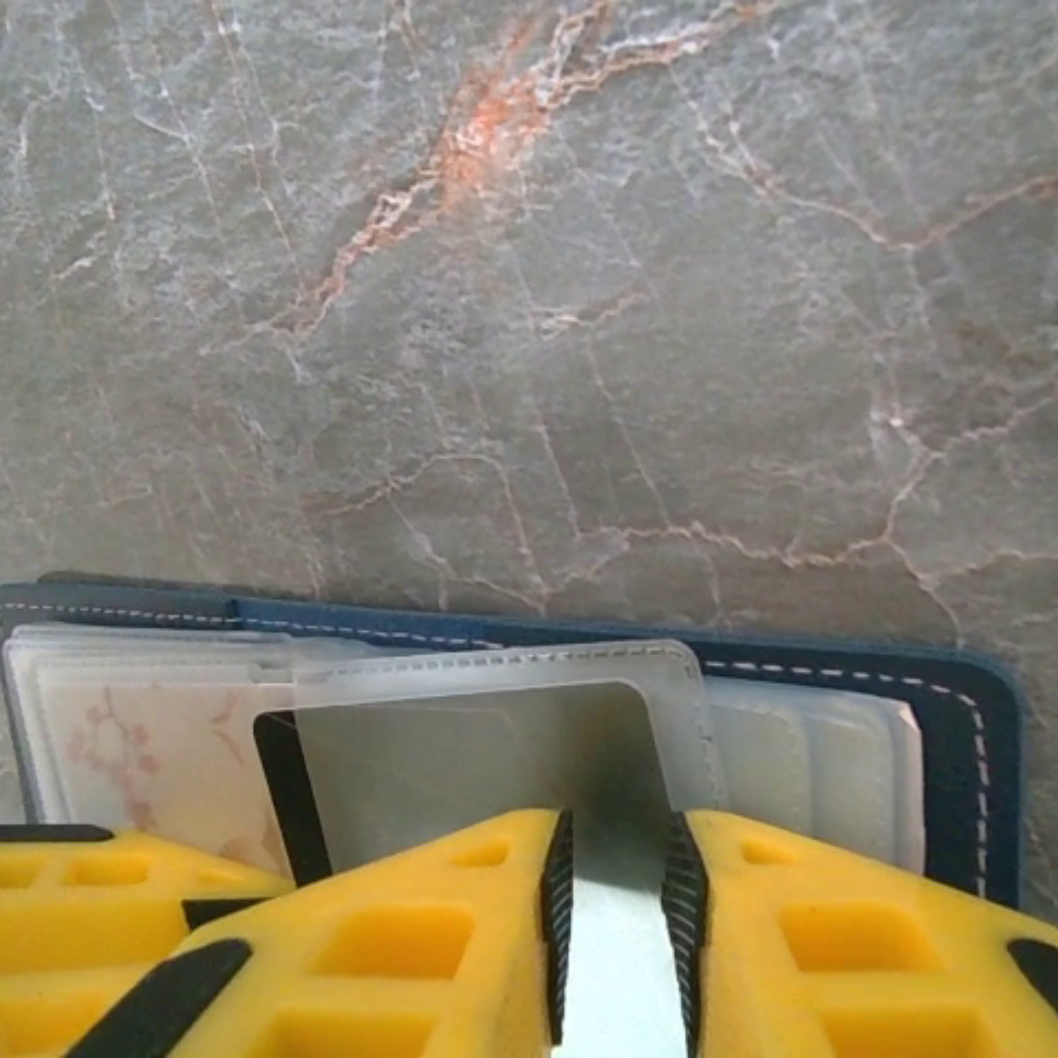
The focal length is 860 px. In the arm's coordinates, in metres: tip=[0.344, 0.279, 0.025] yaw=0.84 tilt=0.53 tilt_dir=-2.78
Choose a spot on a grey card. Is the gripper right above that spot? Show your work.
Grey card: at (494, 750)
Going straight down, the gripper lands at: (635, 836)
Offset right in the image ≈ -0.017 m
Offset up in the image ≈ 0.007 m
Image right, in the arm's axes = (cos(yaw), sin(yaw)) = (cos(0.84), sin(0.84)) = (0.667, 0.745)
Image up, in the arm's axes = (-sin(yaw), cos(yaw)) = (-0.745, 0.667)
Move = offset right × image right + offset up × image up = -0.017 × (0.667, 0.745) + 0.007 × (-0.745, 0.667) = (-0.017, -0.008) m
Goal = tip + move = (0.344, 0.279) + (-0.017, -0.008) = (0.327, 0.271) m
Length of the move = √((-0.017)² + (-0.008)²) = 0.019 m
Lined up (within 0.02 m)? 0.019 < 0.02, so yes
